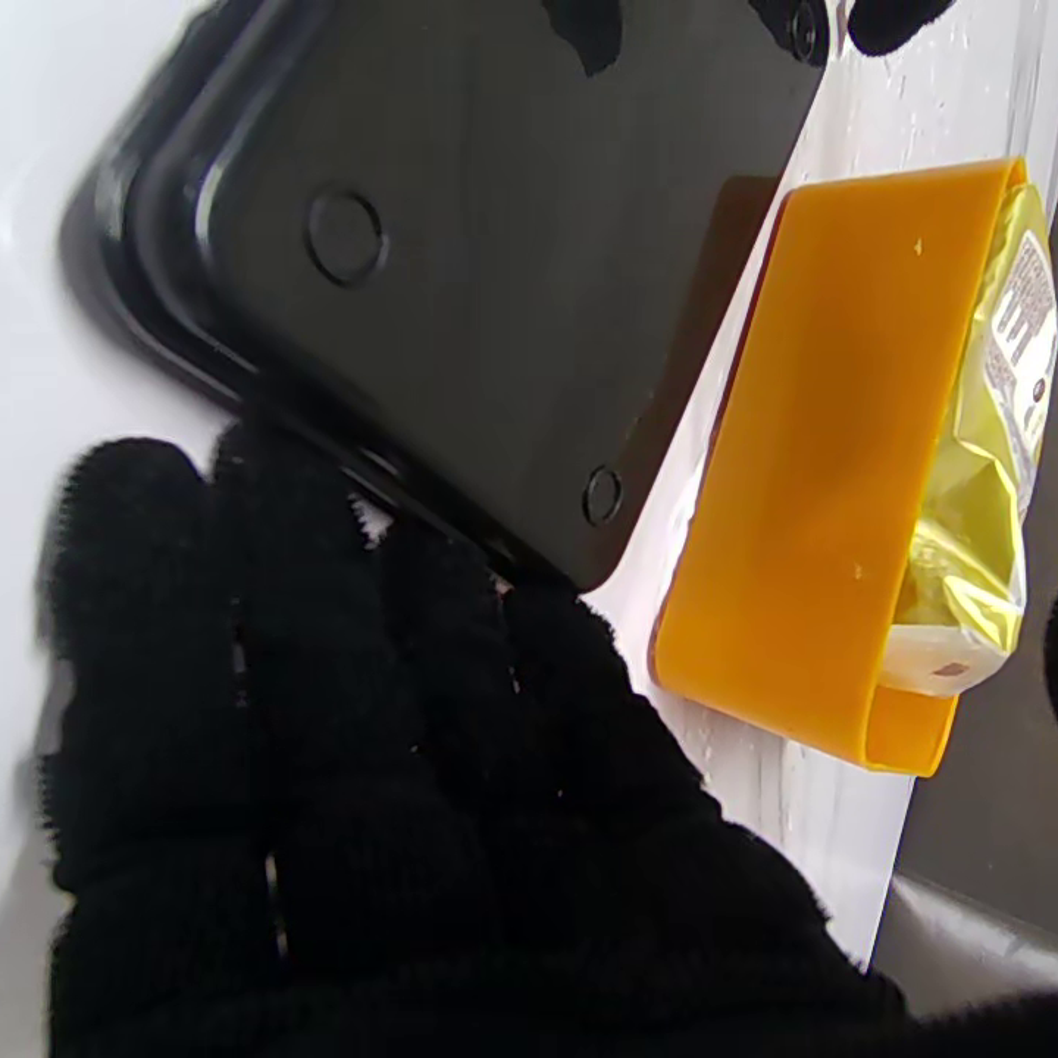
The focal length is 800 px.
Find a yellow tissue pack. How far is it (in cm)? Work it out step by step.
Location: (845, 600)
Edge pixels: (803, 741), (974, 165)
Size in the image = sqrt((974 - 803)^2 + (741 - 165)^2) = 601 px
Physical size ≈ 15.4 cm
Depth = focal length * physical size / size in the image = 800 * 15.4 / 601 = 20.5 cm
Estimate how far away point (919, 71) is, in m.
0.314
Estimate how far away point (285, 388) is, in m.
0.104
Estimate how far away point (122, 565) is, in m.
0.093
